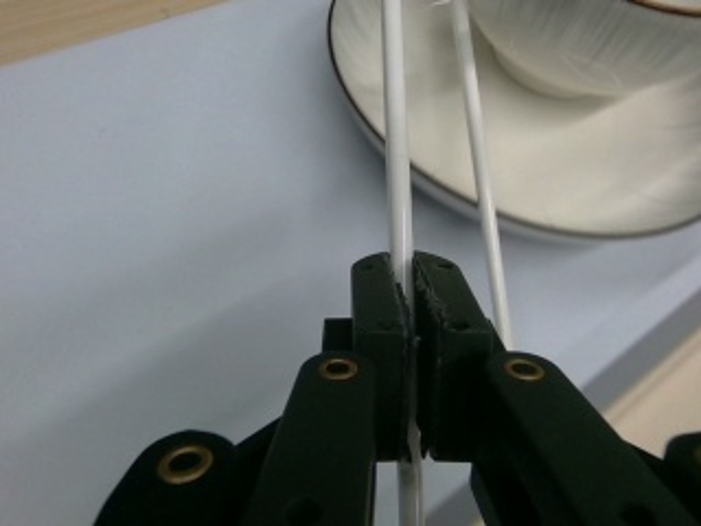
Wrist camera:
Prompt: So which is further, pixel 366,316 or pixel 228,115? Answer in a sentence.
Response: It would be pixel 228,115.

Prompt: What's the range from the camera to pixel 417,139? (Unit: meters) Tell me briefly.
Response: Depth: 0.197 m.

Prompt: what depth is pixel 12,384 at
(Unit: meters) Answer in a sentence.
Response: The camera is 0.151 m from pixel 12,384.

Prompt: Need depth of pixel 522,266 from the camera. (Unit: meters) Answer in a sentence.
Response: That's 0.186 m.

